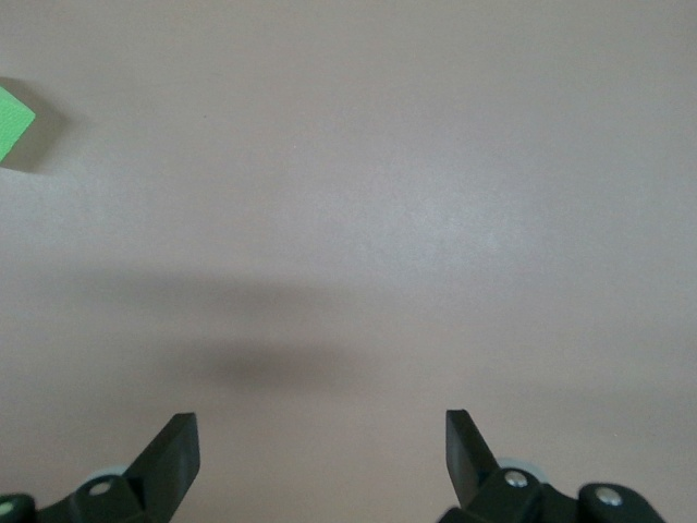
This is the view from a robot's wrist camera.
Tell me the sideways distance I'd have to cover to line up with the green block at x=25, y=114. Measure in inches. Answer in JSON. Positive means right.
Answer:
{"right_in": -11.0}
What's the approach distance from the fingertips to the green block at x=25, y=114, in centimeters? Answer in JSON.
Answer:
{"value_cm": 23.6}
